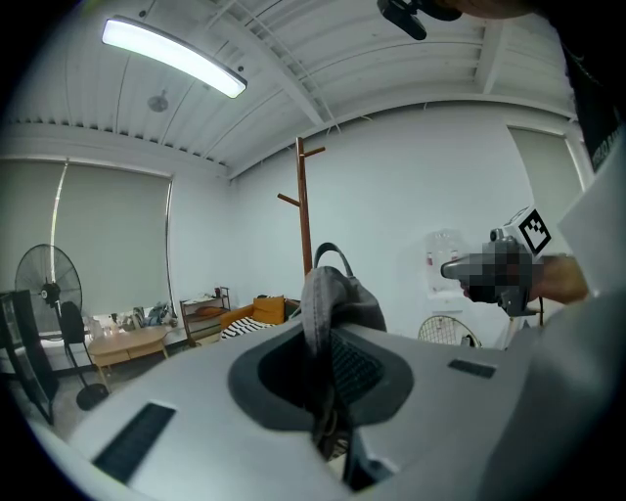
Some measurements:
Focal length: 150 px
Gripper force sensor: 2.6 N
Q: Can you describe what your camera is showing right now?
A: A fisheye view of a pale-walled room shows a grey fabric item close to the camera, a wooden stand behind it, a hand-held device on the right, and a fan and low table on the left.
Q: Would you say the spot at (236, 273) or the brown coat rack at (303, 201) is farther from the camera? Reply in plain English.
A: Of the spot at (236, 273) and the brown coat rack at (303, 201), the camera is farther from the spot at (236, 273).
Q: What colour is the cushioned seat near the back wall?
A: The seat is orange-brown.
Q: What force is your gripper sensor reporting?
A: My gripper force sensor is reporting 2.6 N.
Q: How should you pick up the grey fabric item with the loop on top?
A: Grip the loop and lift gently.
